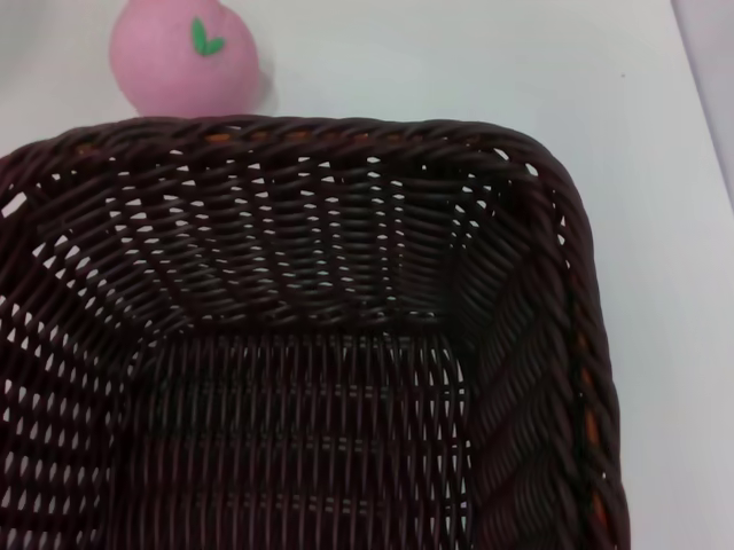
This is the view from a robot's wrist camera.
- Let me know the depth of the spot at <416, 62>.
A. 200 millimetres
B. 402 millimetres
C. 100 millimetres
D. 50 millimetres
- B.
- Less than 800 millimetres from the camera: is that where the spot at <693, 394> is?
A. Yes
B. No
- A.
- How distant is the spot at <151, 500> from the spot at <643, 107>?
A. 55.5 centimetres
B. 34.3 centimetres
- B.
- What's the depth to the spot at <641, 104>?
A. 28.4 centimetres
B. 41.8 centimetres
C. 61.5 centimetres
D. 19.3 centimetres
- B.
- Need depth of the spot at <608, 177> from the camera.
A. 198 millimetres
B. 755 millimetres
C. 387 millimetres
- C.
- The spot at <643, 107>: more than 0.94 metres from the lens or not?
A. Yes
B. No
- B.
